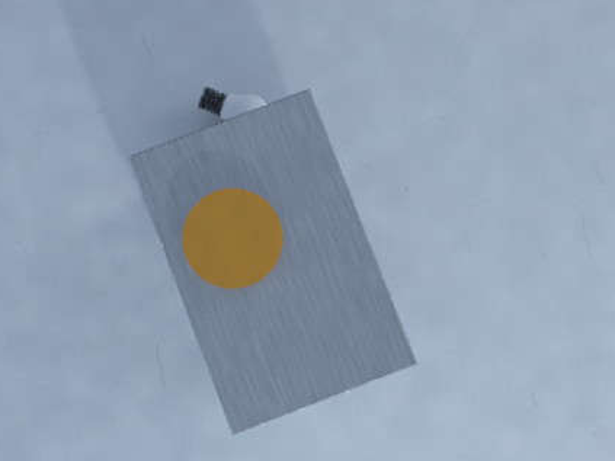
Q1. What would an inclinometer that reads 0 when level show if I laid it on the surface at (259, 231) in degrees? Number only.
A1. 0

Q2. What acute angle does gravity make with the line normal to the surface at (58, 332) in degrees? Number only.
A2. 0

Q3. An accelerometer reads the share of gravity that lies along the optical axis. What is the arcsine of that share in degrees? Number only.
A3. 83

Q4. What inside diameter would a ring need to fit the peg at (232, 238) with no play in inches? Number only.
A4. 1.4

